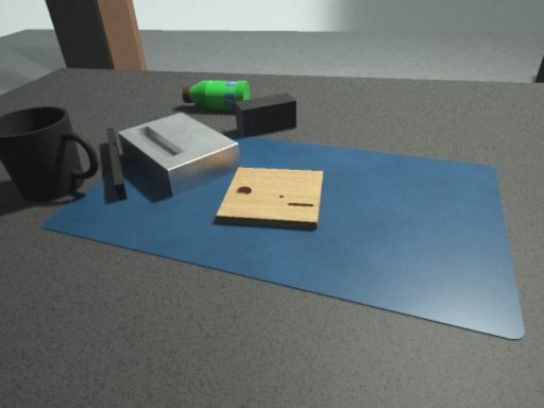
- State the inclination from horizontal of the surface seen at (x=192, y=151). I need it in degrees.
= 0
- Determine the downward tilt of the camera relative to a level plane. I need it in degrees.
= 34
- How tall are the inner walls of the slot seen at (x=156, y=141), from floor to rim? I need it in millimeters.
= 13
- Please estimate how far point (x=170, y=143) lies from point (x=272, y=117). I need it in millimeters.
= 175
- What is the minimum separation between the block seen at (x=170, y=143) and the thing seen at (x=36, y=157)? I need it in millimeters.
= 57
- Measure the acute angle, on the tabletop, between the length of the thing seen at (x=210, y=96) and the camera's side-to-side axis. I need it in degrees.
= 10
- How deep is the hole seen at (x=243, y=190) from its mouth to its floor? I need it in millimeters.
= 8
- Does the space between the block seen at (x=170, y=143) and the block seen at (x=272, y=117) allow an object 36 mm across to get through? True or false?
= true
